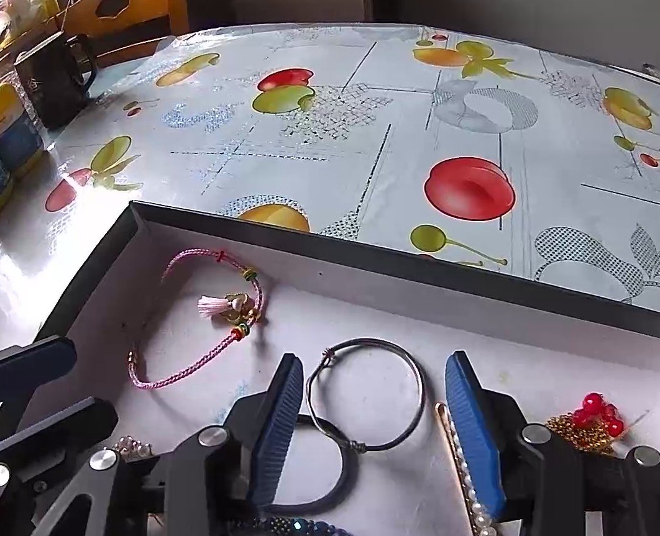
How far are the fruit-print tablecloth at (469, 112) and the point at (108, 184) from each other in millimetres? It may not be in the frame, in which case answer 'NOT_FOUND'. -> About 294 millimetres.
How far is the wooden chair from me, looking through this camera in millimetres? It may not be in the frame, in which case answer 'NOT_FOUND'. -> About 530 millimetres.
